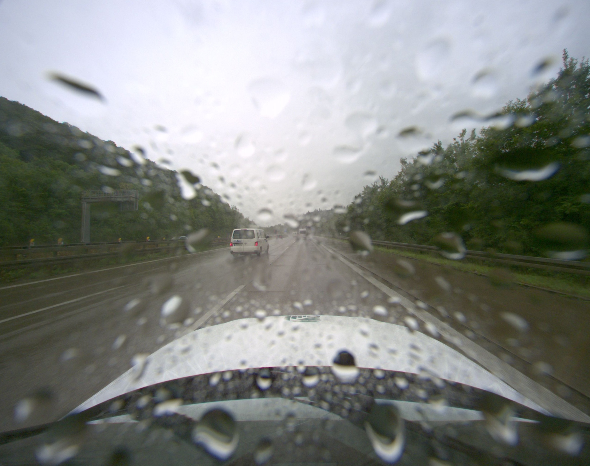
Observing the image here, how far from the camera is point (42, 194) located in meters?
32.1

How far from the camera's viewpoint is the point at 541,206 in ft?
33.5

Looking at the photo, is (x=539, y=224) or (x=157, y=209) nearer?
(x=539, y=224)

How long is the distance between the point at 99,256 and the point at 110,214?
40.9 m

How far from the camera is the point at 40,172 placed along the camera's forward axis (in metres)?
33.5

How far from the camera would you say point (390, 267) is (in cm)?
908

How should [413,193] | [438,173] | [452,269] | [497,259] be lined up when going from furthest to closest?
[413,193] > [438,173] > [452,269] > [497,259]

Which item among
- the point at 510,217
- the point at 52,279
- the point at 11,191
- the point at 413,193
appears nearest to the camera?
the point at 52,279

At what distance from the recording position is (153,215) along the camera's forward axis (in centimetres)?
5478

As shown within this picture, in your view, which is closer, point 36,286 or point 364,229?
point 36,286

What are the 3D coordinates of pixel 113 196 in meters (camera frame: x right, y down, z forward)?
(-28.87, -5.35, 34.27)

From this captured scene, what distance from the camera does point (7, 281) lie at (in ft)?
25.0

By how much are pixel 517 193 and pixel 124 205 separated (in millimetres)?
45368

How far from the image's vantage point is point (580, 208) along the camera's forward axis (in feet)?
27.7

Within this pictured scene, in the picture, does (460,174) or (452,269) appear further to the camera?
(460,174)

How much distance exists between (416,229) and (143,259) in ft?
71.8

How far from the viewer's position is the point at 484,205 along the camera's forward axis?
13.4 meters

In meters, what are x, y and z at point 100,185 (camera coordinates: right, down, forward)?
(-58.97, -13.42, 65.39)

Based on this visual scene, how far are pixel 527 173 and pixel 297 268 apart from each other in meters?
12.2

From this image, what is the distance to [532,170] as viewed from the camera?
472 inches

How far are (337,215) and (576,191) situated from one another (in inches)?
2332

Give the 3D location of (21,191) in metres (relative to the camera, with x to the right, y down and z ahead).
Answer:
(-38.72, -5.62, 30.84)

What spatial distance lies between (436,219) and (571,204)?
8.31 metres
